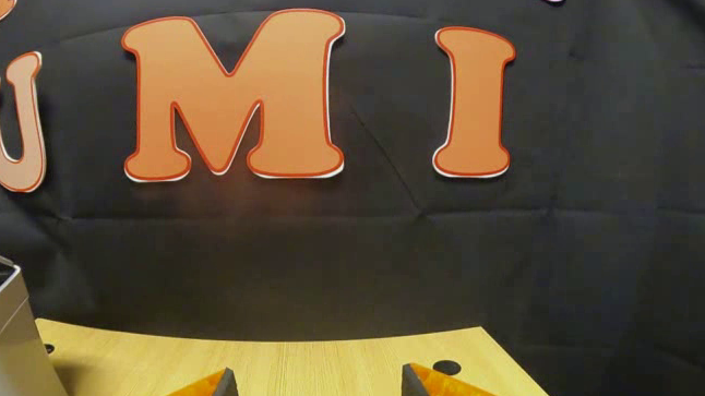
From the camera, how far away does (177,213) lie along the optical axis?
0.49m

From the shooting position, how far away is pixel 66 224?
0.46 metres

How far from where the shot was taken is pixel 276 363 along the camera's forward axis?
1.706 feet

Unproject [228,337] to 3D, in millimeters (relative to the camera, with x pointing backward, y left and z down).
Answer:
(-573, 226, 296)

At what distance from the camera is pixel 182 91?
43.9 centimetres

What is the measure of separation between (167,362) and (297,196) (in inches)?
15.79

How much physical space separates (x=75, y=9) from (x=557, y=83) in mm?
894

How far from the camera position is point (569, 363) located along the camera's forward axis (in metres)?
0.67

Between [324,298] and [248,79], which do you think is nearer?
[248,79]

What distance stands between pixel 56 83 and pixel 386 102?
1.837 feet

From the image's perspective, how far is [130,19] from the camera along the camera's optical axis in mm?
413

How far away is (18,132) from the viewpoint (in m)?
0.40

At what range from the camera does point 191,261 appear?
51.4 centimetres

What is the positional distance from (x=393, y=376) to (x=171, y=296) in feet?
1.35

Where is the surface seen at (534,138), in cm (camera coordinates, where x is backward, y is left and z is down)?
(-54.7, -32.1, -12.2)

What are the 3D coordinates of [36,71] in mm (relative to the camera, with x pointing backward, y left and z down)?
(-370, 521, -264)

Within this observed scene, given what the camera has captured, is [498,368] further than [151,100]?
Yes

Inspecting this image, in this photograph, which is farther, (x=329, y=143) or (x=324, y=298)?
(x=324, y=298)

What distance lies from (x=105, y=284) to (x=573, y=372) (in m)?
1.12

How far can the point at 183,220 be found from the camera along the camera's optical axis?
1.618 ft

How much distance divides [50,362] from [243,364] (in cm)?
32.3
